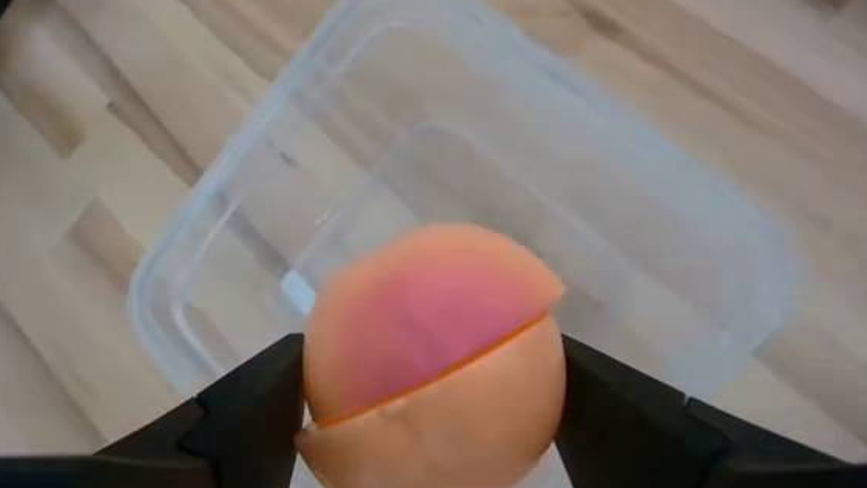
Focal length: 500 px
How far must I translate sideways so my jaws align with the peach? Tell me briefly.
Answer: Close to 3 mm left.
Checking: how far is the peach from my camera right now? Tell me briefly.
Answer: The camera is 79 mm from the peach.
